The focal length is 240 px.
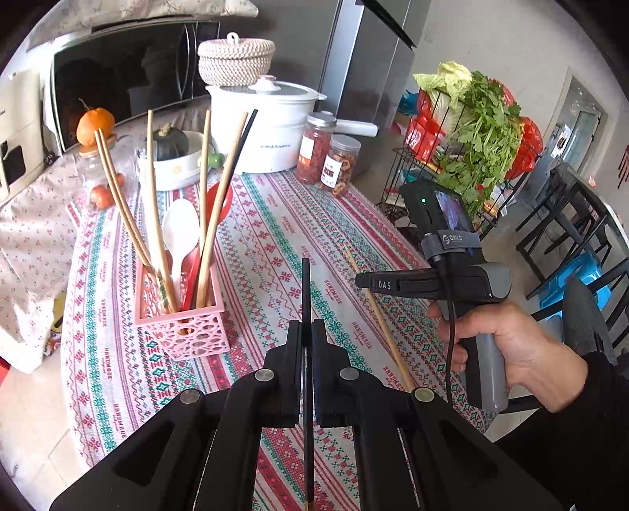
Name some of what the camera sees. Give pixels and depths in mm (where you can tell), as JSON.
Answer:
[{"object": "white pot", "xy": [271, 126], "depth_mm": 398}, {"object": "pink lattice basket", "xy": [185, 326], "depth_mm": 184}, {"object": "white spoon", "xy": [180, 232], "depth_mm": 195}, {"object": "squash", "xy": [170, 143], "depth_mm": 356}, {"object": "black chopstick", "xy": [306, 291], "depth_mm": 142}, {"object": "microwave", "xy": [126, 75]}]

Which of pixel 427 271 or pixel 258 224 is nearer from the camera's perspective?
pixel 427 271

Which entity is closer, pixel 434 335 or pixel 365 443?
pixel 365 443

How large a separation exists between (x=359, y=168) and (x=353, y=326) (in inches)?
42.55

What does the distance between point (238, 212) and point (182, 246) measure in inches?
8.61

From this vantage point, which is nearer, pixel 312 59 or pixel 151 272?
pixel 151 272

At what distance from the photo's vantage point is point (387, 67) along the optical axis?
0.699 m

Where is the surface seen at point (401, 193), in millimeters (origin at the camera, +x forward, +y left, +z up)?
(202, -87, 65)

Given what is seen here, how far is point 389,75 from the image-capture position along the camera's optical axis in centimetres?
77.1

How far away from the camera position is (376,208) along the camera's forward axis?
0.492 metres

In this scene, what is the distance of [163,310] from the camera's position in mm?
205

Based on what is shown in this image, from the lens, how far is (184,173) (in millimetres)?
389

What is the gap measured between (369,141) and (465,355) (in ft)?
3.633

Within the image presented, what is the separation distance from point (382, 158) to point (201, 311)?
5.534ft

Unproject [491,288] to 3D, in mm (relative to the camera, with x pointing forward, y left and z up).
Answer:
(135, -132, -17)

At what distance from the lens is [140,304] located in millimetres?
165

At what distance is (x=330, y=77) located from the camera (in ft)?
1.756

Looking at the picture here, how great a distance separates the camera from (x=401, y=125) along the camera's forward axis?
2279mm
